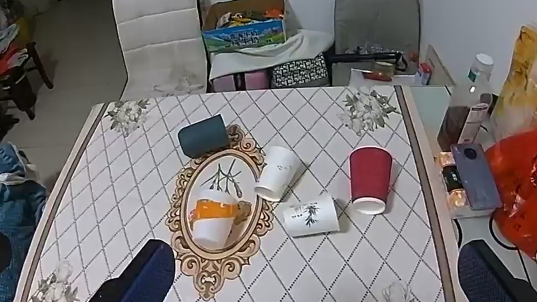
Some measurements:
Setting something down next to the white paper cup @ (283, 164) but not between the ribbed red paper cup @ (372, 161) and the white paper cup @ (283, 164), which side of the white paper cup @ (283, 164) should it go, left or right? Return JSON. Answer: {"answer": "left"}
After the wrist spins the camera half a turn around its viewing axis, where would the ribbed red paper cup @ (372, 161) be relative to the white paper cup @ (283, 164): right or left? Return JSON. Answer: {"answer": "left"}
